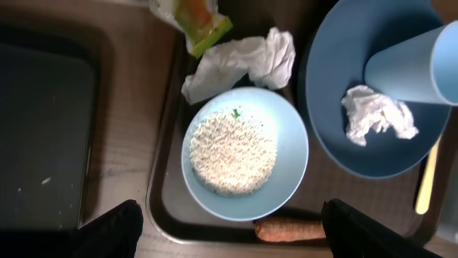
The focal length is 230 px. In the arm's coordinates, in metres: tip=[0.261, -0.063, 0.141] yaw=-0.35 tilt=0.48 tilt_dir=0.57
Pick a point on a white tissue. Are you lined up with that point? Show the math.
White tissue: pixel (377, 112)
Going straight down, the gripper lands at: (189, 155)
Offset right in the image ≈ 0.205 m
Offset up in the image ≈ 0.041 m
Image right, in the arm's axes = (cos(yaw), sin(yaw)) = (cos(-0.35), sin(-0.35)) = (0.939, -0.343)
Image up, in the arm's axes = (-sin(yaw), cos(yaw)) = (0.343, 0.939)
Move = offset right × image right + offset up × image up = 0.205 × (0.939, -0.343) + 0.041 × (0.343, 0.939) = (0.207, -0.032) m
New position = tip + move = (0.261, -0.063) + (0.207, -0.032) = (0.468, -0.095) m
Length of the move = √(0.207² + (-0.032)²) = 0.209 m
Lined up (within 0.02 m)? 0.209 ≥ 0.02, so no
